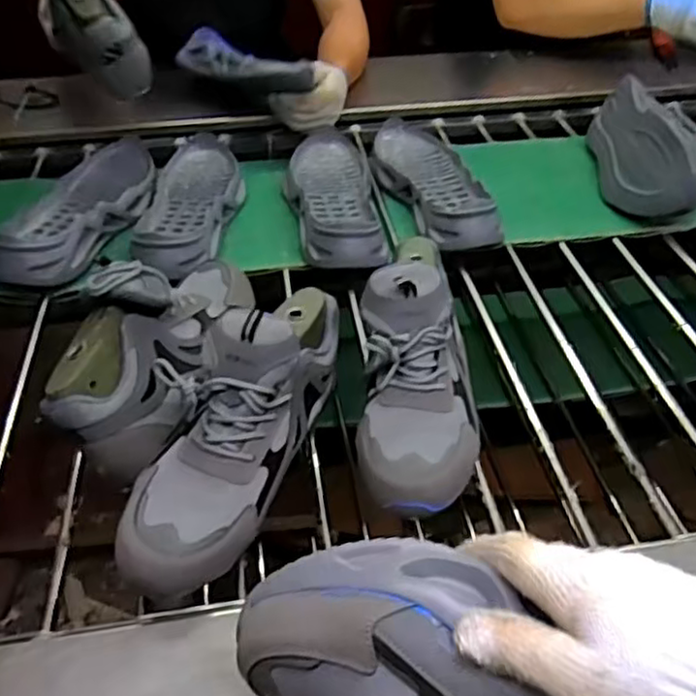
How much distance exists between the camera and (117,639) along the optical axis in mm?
464

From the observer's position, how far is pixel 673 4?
1.144 metres

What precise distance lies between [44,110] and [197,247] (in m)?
0.544

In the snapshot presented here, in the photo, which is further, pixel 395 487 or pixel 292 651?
pixel 395 487

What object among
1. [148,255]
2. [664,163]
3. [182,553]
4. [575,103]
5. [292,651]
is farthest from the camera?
[575,103]

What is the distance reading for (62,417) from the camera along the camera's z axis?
0.524 m

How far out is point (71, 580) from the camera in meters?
0.772

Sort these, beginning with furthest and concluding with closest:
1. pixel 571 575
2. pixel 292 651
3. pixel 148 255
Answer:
pixel 148 255 > pixel 292 651 > pixel 571 575

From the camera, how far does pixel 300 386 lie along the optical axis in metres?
0.562

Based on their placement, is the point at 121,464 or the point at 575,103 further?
the point at 575,103

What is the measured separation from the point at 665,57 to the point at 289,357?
1.129 meters

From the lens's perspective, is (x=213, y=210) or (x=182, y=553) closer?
(x=182, y=553)

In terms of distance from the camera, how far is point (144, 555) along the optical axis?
473mm

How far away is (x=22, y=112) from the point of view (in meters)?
1.115

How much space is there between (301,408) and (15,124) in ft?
2.659

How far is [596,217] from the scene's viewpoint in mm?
910

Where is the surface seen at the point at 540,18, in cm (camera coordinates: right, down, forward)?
(35.0, -59.9, 124.9)

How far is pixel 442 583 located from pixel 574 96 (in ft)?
3.390

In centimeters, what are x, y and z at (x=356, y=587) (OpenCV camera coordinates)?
(0.4, 12.7, 36.2)

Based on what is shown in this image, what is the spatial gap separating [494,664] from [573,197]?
75.5 centimetres

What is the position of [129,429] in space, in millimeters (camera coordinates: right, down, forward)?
(-179, 67, 561)

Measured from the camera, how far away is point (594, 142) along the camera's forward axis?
1.023 m

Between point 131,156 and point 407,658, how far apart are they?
31.92 inches
